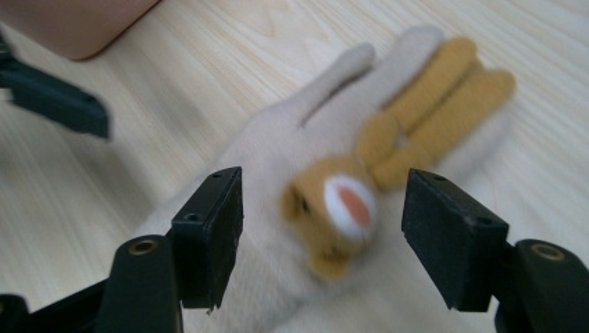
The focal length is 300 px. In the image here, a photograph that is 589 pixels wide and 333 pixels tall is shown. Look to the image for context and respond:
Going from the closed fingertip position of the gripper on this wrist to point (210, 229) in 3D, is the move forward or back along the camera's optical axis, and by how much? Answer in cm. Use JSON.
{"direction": "back", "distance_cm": 4.5}

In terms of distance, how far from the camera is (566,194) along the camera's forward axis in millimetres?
150

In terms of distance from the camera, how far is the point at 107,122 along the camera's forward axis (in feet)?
0.445

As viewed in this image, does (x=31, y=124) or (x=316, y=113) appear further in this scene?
(x=31, y=124)

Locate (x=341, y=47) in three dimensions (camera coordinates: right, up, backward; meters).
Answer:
(0.030, 0.076, -0.192)

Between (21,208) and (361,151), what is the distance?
0.222 meters

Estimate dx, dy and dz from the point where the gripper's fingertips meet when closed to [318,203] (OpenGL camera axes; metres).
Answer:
(0.000, -0.007, -0.001)

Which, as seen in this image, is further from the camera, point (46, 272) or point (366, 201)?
point (46, 272)

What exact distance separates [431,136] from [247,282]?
10.7 centimetres

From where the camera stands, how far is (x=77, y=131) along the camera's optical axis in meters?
0.141

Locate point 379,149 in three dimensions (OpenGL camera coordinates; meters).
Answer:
(0.038, 0.008, -0.134)

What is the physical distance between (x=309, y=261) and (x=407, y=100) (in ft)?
0.292

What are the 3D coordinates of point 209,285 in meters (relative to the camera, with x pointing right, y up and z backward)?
(-0.020, -0.028, -0.070)

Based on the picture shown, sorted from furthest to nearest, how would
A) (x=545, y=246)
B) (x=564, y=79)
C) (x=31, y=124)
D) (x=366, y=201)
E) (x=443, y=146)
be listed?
(x=31, y=124), (x=564, y=79), (x=443, y=146), (x=366, y=201), (x=545, y=246)

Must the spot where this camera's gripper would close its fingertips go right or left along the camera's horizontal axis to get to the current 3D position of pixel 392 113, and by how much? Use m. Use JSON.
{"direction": "right", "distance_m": 0.038}

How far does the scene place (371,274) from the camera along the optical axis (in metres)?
0.155

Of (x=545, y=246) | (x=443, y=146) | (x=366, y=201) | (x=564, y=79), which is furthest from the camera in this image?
(x=564, y=79)

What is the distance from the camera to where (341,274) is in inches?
4.81

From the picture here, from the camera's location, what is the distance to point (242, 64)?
20.0 centimetres

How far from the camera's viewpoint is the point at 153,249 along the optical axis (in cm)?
6.4

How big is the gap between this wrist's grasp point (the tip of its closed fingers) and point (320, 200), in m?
0.006

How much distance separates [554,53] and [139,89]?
10.14 inches

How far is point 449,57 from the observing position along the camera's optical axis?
0.148m

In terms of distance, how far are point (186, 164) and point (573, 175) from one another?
211 millimetres

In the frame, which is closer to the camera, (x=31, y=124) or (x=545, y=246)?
(x=545, y=246)

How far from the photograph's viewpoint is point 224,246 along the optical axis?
0.262 feet

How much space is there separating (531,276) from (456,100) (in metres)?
0.109
